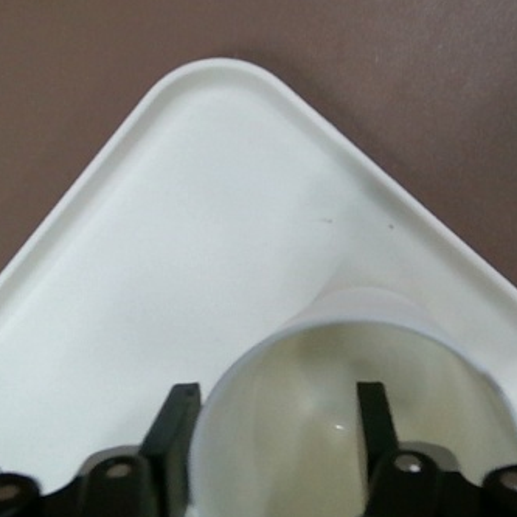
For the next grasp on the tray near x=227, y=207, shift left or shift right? left
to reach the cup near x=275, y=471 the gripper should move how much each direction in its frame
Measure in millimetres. left 1 mm; down 28 mm; forward 18 mm
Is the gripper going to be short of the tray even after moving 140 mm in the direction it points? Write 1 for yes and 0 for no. 0
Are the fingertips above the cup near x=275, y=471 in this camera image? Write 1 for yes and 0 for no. 1
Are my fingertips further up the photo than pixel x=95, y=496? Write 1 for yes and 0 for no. 1
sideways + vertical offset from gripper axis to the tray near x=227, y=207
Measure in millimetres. left 21 mm; up 48 mm
